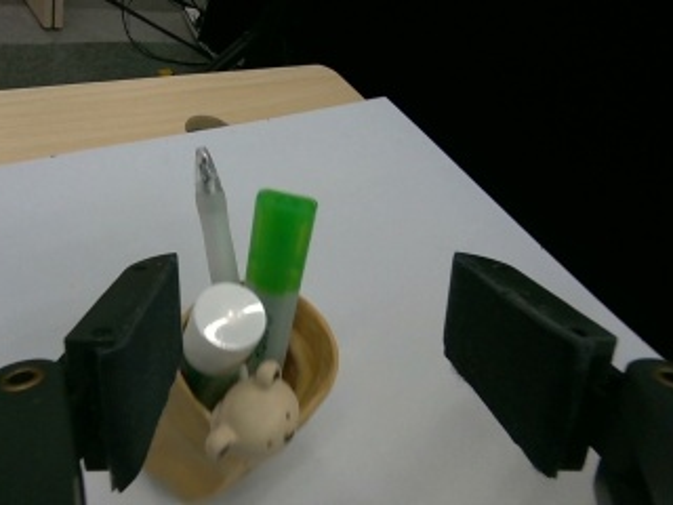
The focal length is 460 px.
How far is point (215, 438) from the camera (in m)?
0.144
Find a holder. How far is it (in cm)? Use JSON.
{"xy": [194, 476], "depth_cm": 19.3}
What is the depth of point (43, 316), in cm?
24.3
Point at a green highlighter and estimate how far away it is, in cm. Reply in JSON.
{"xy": [284, 209], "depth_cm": 17.4}
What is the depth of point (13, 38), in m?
1.428
